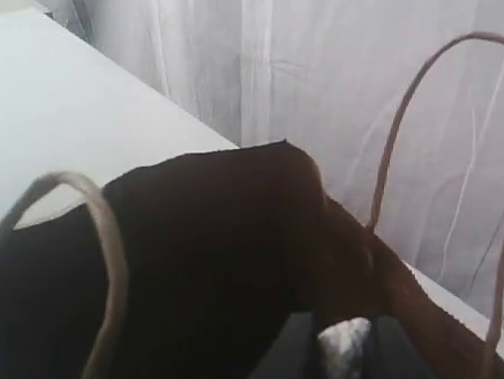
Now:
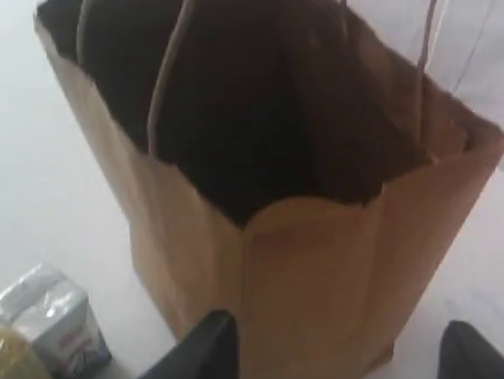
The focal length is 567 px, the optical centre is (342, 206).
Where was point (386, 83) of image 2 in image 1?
[431, 341]
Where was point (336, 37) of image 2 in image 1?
[355, 264]
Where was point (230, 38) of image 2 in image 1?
[213, 254]
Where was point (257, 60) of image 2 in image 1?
[250, 275]
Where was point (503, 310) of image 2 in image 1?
out of view
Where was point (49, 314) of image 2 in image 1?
out of view
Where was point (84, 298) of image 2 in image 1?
out of view
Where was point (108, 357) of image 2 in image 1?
out of view
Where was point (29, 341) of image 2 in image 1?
out of view
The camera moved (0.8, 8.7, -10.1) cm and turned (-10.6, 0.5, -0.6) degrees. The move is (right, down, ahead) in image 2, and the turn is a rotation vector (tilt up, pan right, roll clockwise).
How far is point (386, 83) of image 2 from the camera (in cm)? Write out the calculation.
Match in image 1: (431, 341)
Lens distortion: small
Without the rotation = (431, 341) rotated by (10.6, -0.5, 0.6) degrees = (423, 234)
Parallax in y = 234 − 83 = 151 px
Pixels from centre = 234 − 206 = 28 px
Depth = (focal length × move down − pixels from centre × move ahead) ÷ parallax = (567 × 8.7 − 28 × (-10.1)) ÷ 151 = (4932.9 − (-282.8)) ÷ 151 = 5215.7 ÷ 151 = 34.5 cm
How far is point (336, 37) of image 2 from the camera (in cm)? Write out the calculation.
Match in image 1: (355, 264)
Lens distortion: small
Without the rotation = (355, 264) rotated by (10.6, -0.5, 0.6) degrees = (350, 159)
Parallax in y = 159 − 37 = 122 px
Pixels from centre = 159 − 206 = -47 px
Depth = (focal length × move down − pixels from centre × move ahead) ÷ parallax = (567 × 8.7 − (-47) × (-10.1)) ÷ 122 = (4932.9 − 474.7) ÷ 122 = 4458.2 ÷ 122 = 36.5 cm
